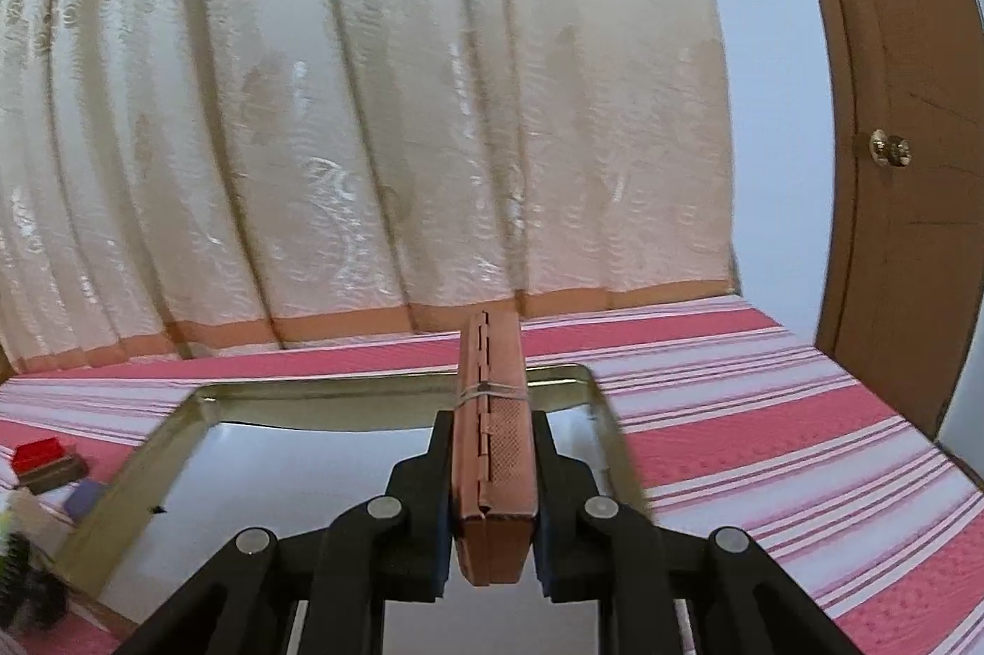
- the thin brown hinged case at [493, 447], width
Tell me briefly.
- Best guess: 0.7 inches.
